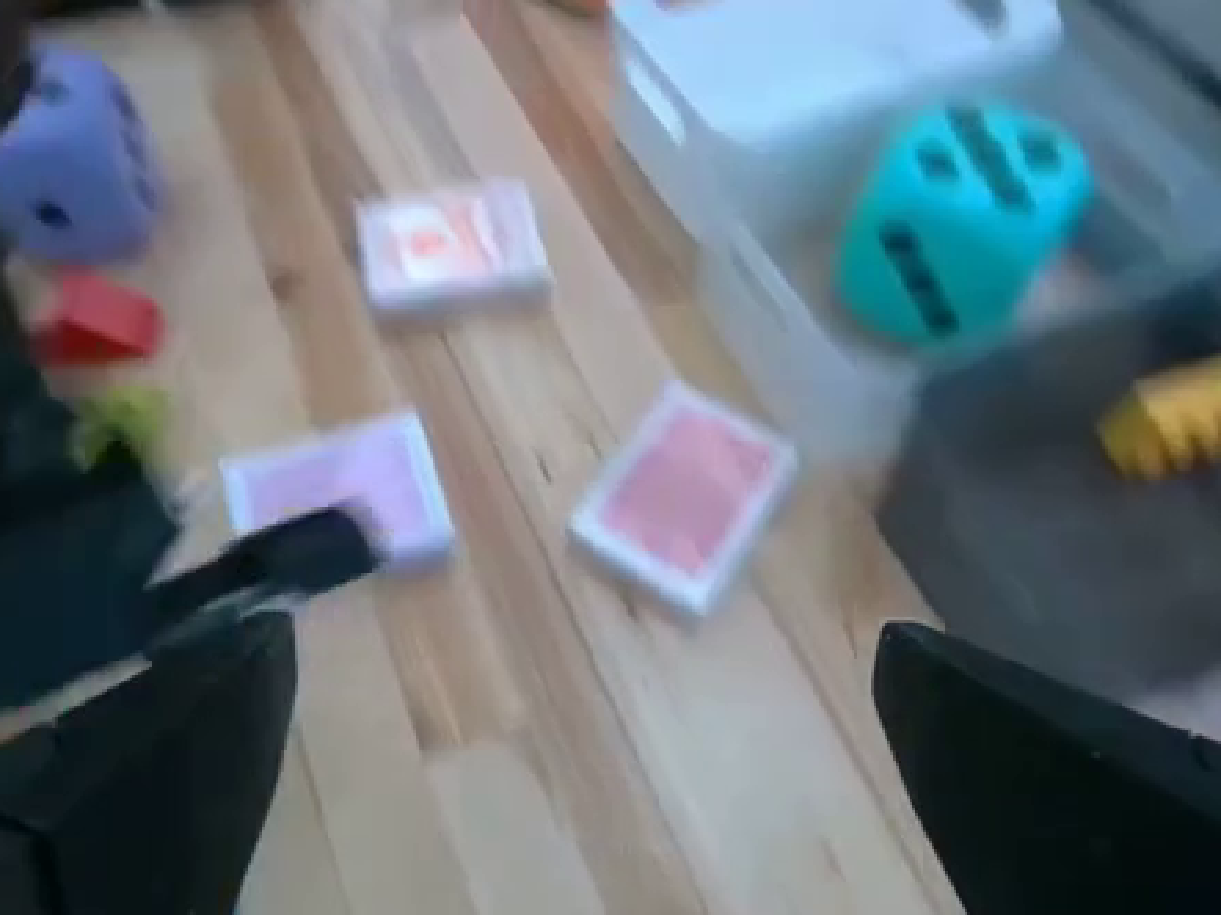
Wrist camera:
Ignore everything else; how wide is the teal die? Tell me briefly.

A gripper closing on the teal die needs an opening of about 0.079 m.

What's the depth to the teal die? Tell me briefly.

The z-distance from the camera to the teal die is 0.371 m.

